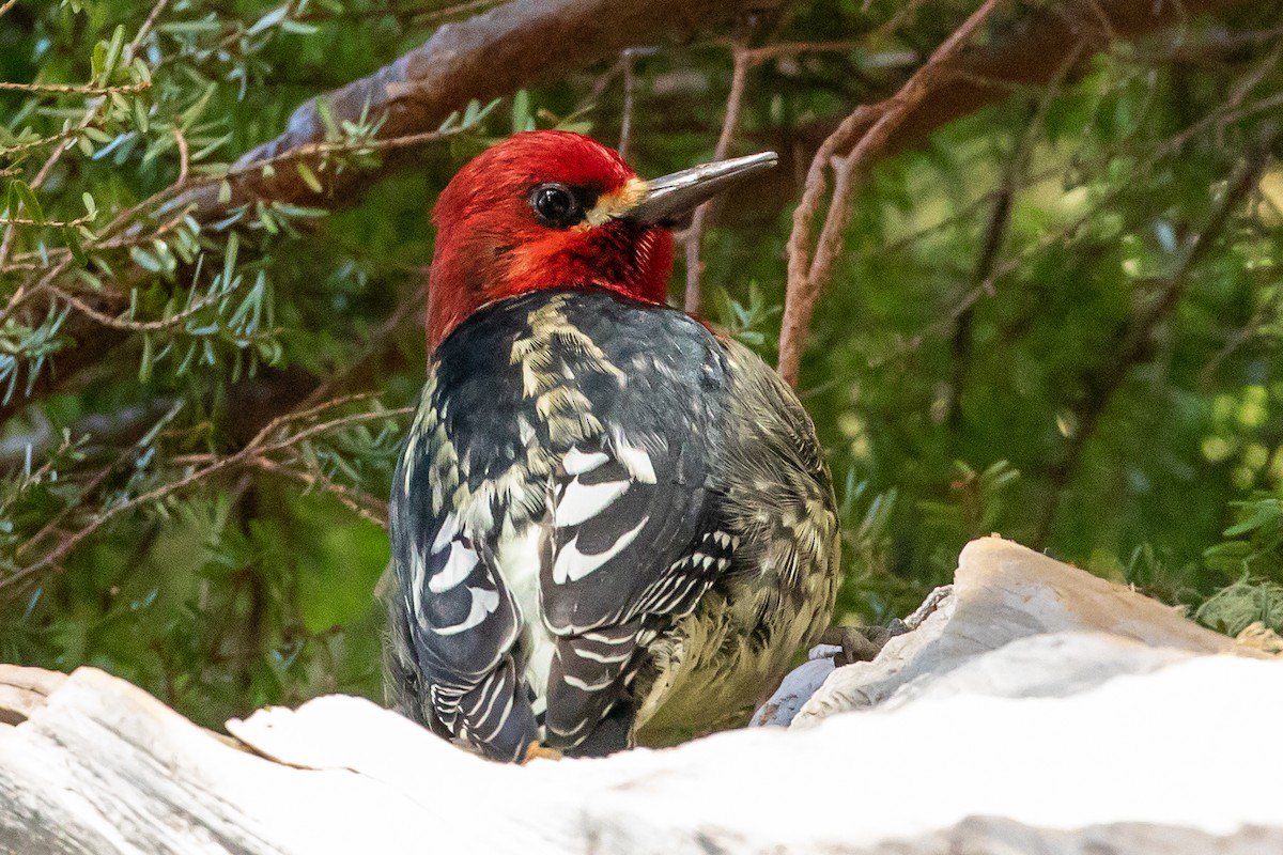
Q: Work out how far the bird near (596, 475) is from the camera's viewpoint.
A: 43.2cm
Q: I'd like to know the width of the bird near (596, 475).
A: 9.3cm
